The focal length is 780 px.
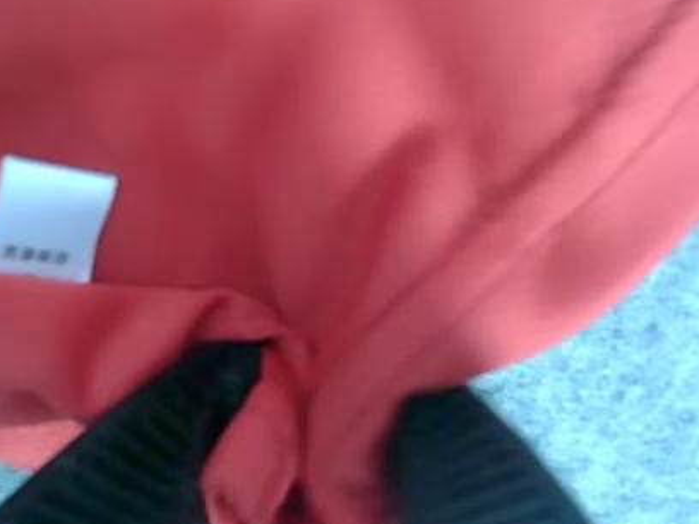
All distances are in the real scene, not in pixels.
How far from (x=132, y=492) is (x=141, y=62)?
6.5 cm

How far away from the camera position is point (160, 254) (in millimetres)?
128

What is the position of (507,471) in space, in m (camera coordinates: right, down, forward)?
(0.019, 0.025, 0.095)

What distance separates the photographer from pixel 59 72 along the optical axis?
0.120 metres

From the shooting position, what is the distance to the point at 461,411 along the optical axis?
4.19 inches

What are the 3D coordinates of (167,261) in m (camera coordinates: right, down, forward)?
(-0.030, 0.000, 0.128)

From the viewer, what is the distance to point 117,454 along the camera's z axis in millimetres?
96

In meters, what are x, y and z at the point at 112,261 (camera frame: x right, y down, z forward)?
(-0.039, 0.000, 0.128)

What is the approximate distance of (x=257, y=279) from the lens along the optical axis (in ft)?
0.416

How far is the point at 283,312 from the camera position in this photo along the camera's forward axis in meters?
0.126

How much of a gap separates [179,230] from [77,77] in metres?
0.029

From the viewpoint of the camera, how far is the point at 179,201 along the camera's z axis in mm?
126

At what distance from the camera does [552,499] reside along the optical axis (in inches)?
3.58

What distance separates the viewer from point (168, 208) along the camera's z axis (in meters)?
0.126
